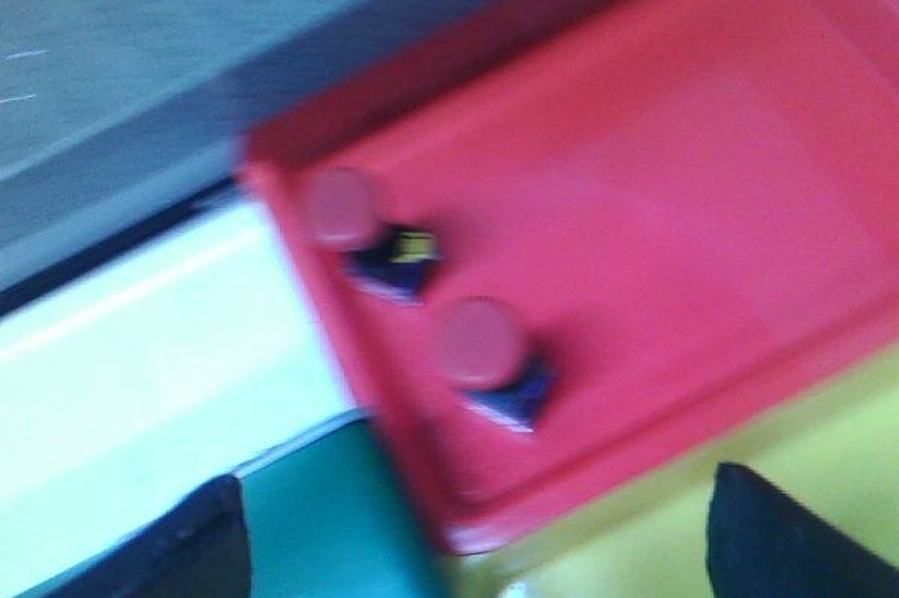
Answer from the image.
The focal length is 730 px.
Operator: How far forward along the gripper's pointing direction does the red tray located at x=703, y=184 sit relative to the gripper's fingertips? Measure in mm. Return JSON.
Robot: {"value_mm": 271}
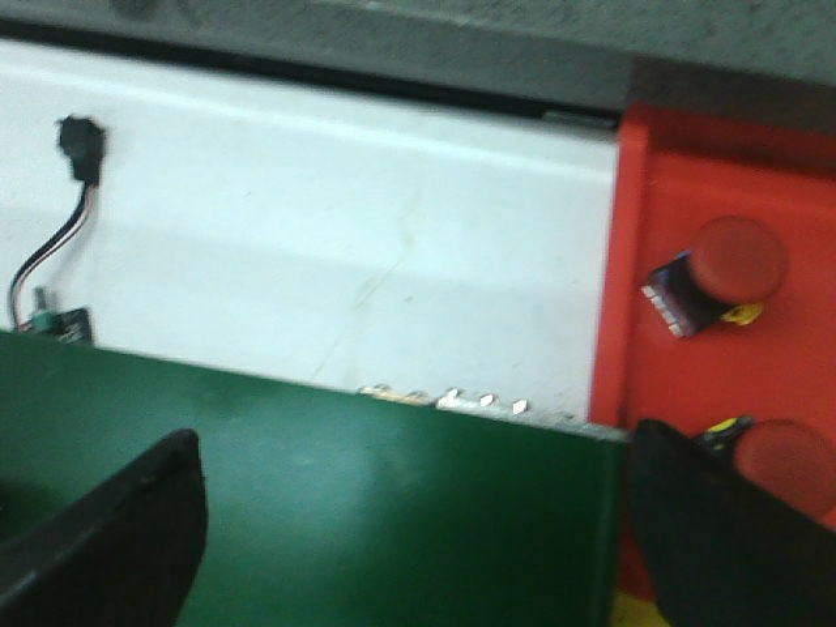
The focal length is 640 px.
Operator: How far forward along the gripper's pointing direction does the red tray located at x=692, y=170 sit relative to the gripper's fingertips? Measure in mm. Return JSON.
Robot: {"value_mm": 259}
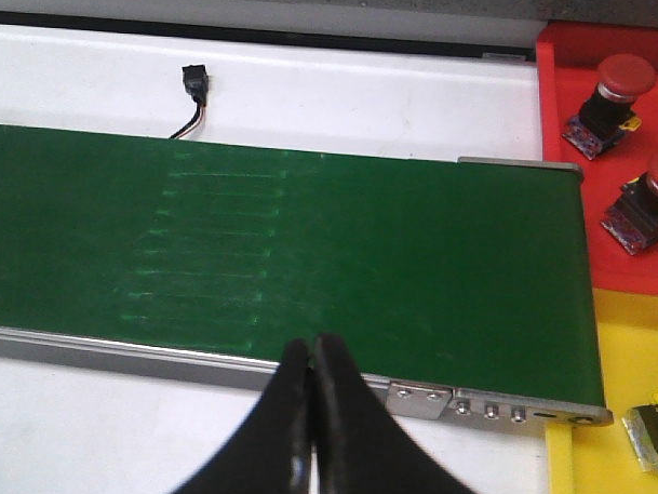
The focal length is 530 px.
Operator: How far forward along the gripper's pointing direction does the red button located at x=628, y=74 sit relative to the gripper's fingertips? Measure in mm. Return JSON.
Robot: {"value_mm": 285}
